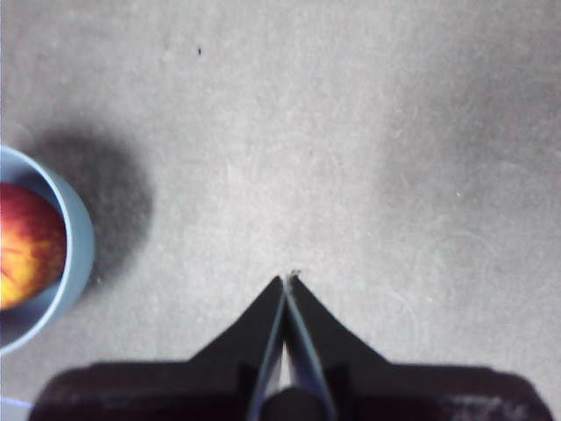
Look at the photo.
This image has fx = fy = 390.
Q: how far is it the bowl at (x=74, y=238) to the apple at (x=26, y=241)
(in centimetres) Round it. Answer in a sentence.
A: That's roughly 3 cm.
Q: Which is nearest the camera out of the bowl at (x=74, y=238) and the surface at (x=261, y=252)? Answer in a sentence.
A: The bowl at (x=74, y=238) is closest.
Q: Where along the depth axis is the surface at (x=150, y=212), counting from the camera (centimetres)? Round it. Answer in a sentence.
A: It's about 27 cm away.
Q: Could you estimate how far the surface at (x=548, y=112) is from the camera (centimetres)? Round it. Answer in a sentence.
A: The depth is 24 cm.
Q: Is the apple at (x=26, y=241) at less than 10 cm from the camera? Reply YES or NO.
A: NO
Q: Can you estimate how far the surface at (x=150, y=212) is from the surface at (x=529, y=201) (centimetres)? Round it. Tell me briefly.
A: Looks like 24 cm.
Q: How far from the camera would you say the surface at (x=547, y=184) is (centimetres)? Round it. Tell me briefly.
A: Around 24 cm.
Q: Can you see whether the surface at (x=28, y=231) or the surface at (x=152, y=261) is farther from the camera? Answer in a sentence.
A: The surface at (x=152, y=261) is further away.
